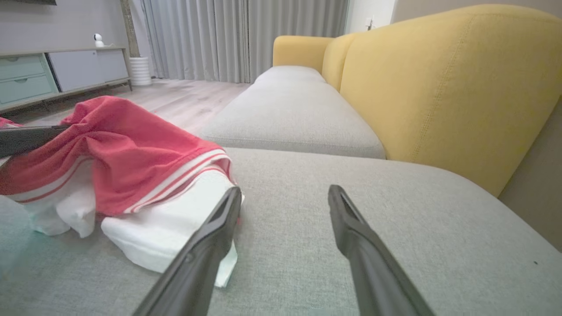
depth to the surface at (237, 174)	0.32 meters
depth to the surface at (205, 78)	3.52 meters
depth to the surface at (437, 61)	0.46 meters
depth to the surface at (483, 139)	0.49 meters
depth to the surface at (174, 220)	0.20 meters
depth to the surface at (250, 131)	0.60 meters
